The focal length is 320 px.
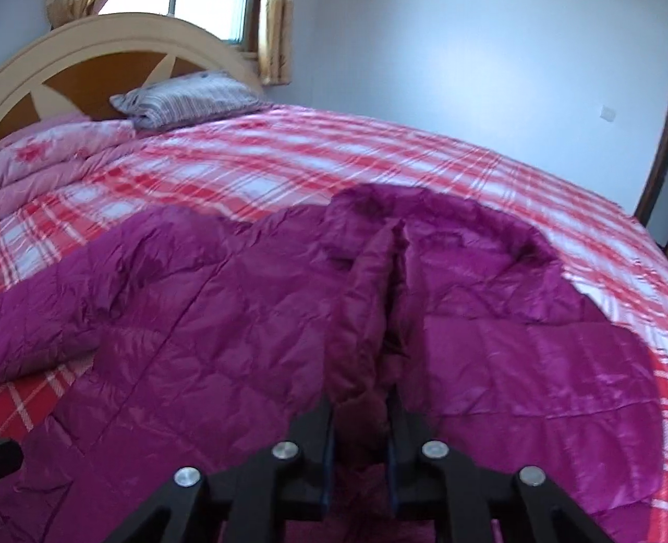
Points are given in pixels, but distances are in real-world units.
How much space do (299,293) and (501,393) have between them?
0.153m

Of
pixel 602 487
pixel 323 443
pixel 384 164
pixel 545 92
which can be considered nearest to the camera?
pixel 323 443

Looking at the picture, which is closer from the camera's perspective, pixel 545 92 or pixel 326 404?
pixel 326 404

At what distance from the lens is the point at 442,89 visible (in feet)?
5.610

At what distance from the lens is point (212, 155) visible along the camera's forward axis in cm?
59.3

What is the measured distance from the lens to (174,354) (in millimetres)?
169

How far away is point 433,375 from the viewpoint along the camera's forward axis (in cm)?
17.5

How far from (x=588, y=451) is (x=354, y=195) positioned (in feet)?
0.988

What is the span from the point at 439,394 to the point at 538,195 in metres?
0.663

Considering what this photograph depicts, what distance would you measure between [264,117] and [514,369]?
3.798 feet

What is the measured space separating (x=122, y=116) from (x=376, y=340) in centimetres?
132.8

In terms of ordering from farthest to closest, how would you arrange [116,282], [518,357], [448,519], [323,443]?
[116,282] → [518,357] → [323,443] → [448,519]

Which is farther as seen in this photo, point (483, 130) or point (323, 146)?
point (483, 130)

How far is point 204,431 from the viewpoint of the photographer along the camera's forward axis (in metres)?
0.135

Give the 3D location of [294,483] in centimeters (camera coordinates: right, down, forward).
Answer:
(-1.0, 4.9, 6.3)

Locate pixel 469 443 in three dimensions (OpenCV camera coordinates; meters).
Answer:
(0.070, 0.088, 0.138)

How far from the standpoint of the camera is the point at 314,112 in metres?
1.224

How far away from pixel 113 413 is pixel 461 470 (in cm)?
17.3

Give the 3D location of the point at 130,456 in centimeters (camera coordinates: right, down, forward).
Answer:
(-10.4, 8.7, 11.5)

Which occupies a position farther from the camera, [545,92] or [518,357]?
[545,92]

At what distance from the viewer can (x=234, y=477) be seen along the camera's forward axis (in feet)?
0.211

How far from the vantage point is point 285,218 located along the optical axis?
0.320 meters

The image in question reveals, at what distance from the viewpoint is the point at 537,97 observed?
143.7cm
